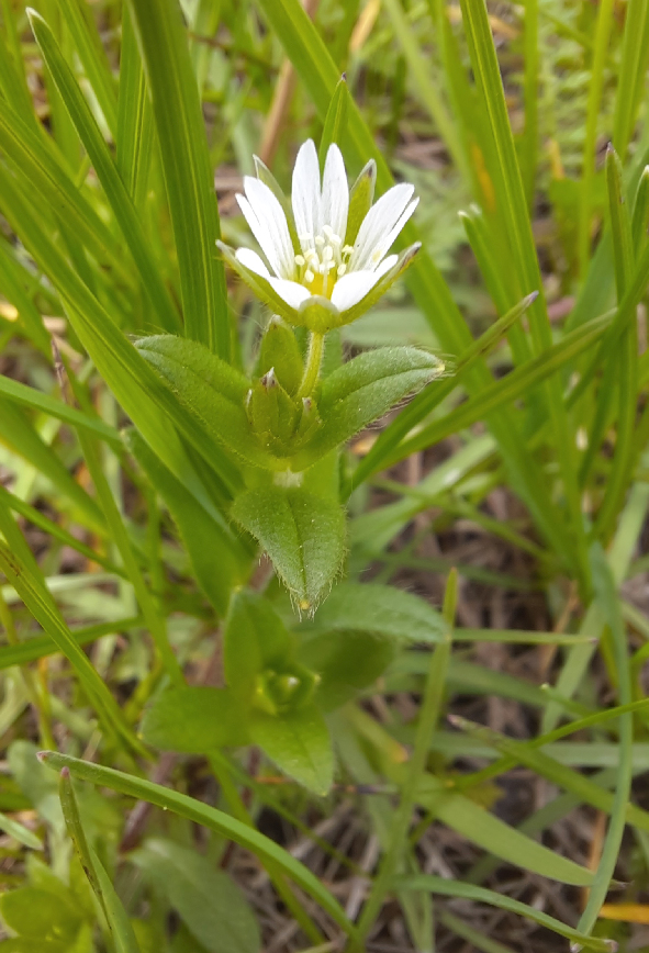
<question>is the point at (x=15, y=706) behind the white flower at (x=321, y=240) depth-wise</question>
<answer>yes</answer>
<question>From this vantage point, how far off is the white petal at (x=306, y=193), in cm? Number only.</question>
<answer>7.9</answer>
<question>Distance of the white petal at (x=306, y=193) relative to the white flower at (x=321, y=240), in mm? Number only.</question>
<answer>4</answer>
